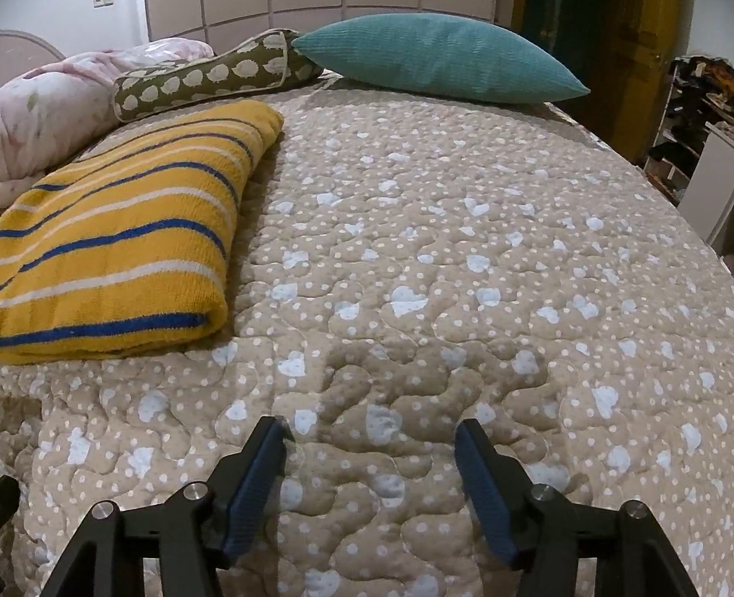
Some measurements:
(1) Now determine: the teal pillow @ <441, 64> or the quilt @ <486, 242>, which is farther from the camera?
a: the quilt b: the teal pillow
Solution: b
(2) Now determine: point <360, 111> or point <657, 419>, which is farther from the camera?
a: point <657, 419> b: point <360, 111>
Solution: b
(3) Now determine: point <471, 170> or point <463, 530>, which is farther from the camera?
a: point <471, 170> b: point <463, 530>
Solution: a
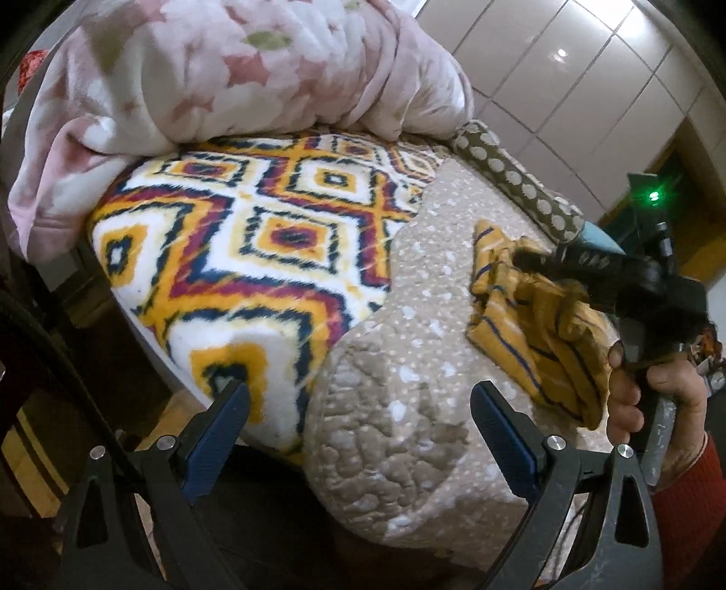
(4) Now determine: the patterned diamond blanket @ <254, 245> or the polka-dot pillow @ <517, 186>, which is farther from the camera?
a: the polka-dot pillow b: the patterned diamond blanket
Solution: a
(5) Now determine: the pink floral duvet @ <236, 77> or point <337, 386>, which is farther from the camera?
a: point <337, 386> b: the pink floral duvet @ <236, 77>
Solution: b
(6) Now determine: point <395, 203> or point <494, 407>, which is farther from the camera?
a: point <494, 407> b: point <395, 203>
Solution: b
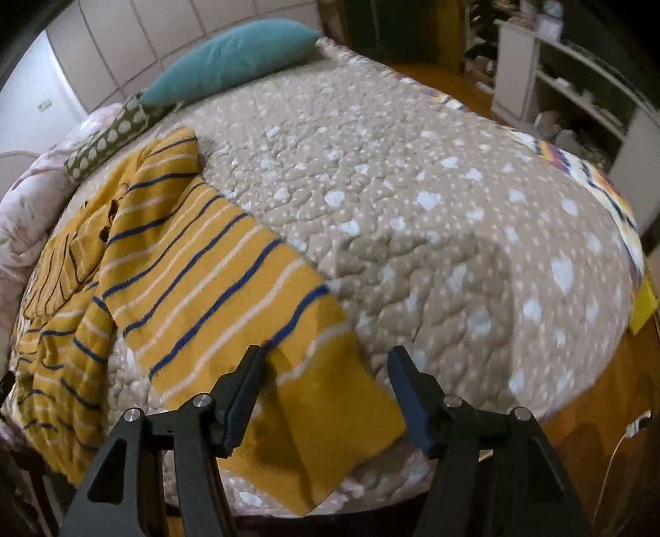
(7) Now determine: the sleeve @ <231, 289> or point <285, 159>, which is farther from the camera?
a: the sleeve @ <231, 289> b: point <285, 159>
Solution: b
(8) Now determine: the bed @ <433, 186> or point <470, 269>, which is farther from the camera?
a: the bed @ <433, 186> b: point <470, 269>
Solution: a
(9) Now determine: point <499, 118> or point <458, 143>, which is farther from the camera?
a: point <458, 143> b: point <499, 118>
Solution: b
